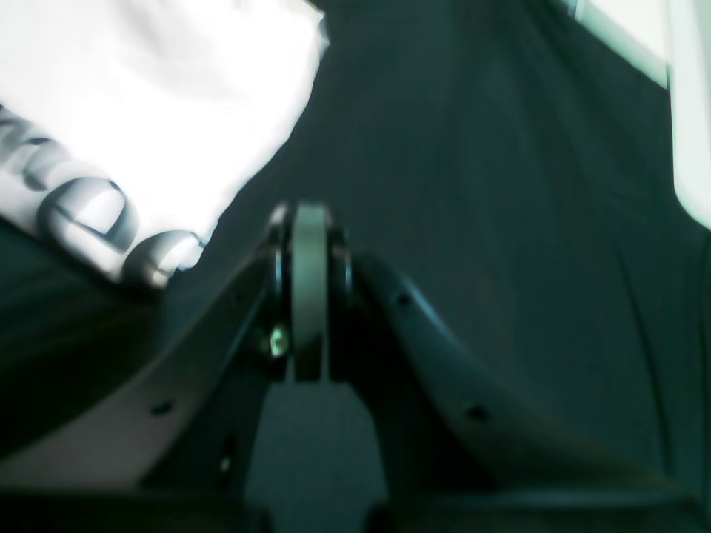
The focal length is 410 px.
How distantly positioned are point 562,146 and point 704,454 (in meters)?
0.255

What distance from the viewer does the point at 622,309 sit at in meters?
0.331

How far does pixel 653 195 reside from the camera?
40.2 centimetres

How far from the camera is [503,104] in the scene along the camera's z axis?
354 mm

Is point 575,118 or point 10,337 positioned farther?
point 575,118

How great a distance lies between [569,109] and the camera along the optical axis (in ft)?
1.277

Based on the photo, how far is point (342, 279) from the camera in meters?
0.091

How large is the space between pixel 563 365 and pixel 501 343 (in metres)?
0.051

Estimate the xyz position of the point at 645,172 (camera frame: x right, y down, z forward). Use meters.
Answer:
(0.273, -0.089, 0.411)

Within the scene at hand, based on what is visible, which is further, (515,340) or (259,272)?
(515,340)

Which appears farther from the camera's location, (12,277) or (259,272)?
(12,277)

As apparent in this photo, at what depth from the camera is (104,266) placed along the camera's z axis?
0.606ft

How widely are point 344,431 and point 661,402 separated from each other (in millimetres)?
247

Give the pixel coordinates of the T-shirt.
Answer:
(101, 95)

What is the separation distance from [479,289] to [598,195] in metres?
0.170

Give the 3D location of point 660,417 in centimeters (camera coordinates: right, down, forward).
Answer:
(21.4, 10.7, 30.7)

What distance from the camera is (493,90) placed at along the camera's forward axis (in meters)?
0.354

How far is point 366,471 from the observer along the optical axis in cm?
20.9
